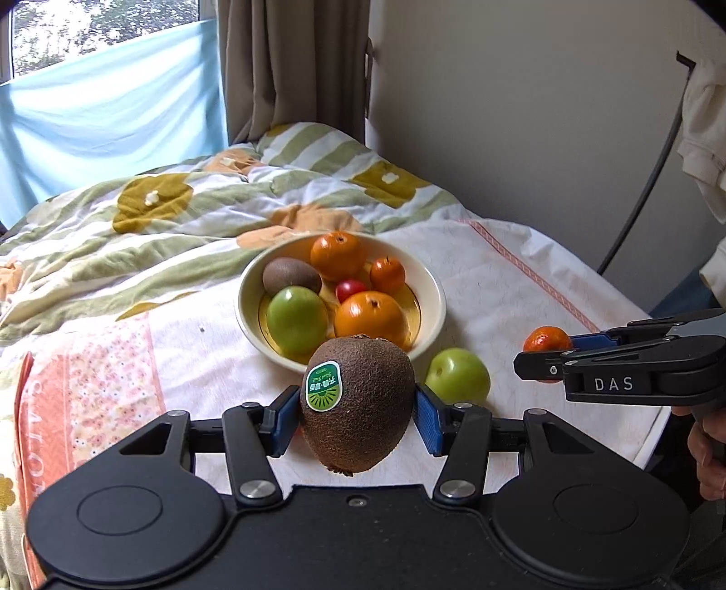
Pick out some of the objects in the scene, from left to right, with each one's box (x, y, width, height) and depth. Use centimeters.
- beige curtain: [218, 0, 152, 143]; 93.9 cm
- cream bowl: [235, 231, 211, 143]; 34.2 cm
- green apple: [266, 286, 62, 69]; 27.2 cm
- orange fruit: [310, 231, 56, 51]; 34.3 cm
- orange fruit: [334, 291, 74, 58]; 27.0 cm
- red cherry tomato: [335, 279, 33, 25]; 33.1 cm
- orange fruit: [369, 256, 37, 39]; 34.6 cm
- green apple: [425, 348, 66, 57]; 24.7 cm
- orange fruit: [523, 326, 50, 58]; 20.1 cm

